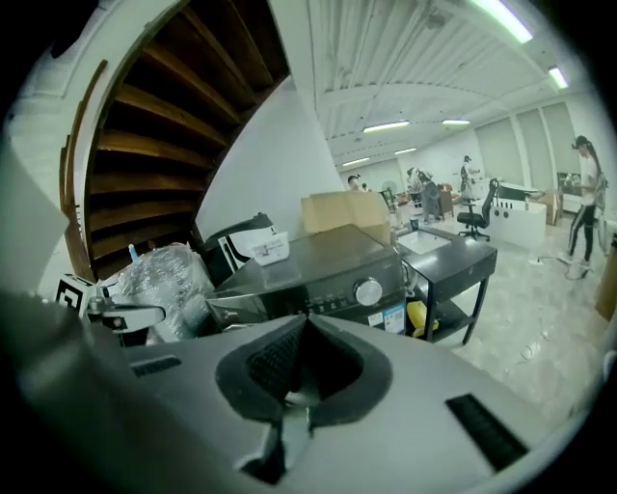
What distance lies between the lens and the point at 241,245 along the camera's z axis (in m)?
1.064

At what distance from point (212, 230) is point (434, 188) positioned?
15.796 ft

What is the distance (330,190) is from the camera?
1471mm

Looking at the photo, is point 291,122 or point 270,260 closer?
point 270,260

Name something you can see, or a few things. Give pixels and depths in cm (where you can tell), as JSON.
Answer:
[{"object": "dark side table", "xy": [455, 258]}, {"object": "small white box", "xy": [270, 250], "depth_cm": 54.2}, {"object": "washing machine", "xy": [323, 262], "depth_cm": 40.4}, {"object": "round knob", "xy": [368, 290], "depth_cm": 30.7}]

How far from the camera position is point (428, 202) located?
3065 millimetres

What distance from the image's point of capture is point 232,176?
4.540 ft

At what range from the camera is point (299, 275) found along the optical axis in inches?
14.71

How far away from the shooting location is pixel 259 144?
4.201ft

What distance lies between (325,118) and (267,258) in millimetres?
2981

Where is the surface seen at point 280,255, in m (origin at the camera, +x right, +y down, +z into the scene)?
(-0.109, 0.040, 0.550)

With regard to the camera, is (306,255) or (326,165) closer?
(306,255)

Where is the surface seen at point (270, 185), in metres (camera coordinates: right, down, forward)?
(-0.396, -0.617, 1.429)

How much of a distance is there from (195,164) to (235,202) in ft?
1.871

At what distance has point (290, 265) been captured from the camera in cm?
46.7

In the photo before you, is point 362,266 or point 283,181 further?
point 283,181

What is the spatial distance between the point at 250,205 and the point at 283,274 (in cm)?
132.4

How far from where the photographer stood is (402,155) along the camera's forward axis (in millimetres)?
4400
